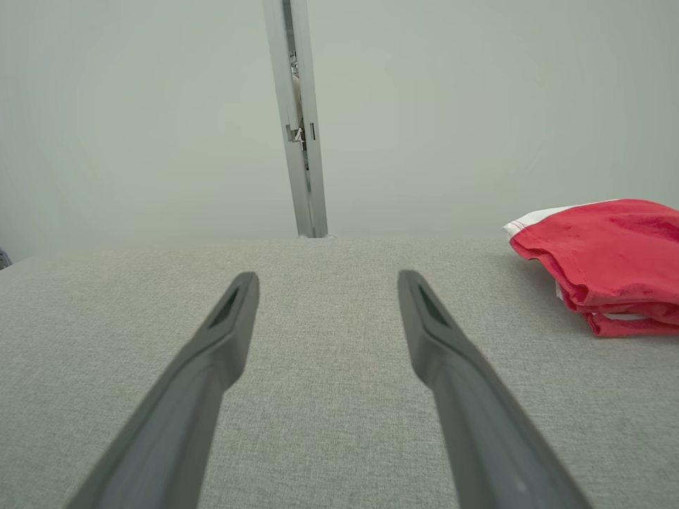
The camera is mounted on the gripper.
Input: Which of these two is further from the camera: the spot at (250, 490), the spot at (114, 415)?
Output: The spot at (114, 415).
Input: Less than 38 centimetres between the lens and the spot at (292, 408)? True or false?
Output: True.
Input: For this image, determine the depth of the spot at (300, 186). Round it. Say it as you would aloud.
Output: Eighty-two centimetres.
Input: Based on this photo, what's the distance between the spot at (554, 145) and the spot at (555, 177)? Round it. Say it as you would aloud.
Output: Seven centimetres.
